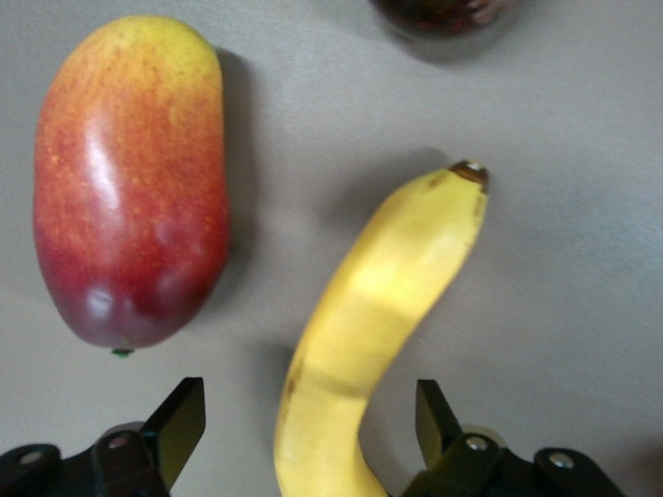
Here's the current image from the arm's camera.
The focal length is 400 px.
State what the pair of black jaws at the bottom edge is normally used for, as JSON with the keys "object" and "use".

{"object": "black gripper jaws", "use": "grasping and holding objects"}

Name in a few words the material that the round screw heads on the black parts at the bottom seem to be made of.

shiny metal

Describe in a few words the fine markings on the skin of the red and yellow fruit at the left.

small pale yellow speckles

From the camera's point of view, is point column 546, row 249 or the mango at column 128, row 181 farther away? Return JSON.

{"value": "point column 546, row 249"}

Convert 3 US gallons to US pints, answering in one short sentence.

3 US gallons is 24 US pints.

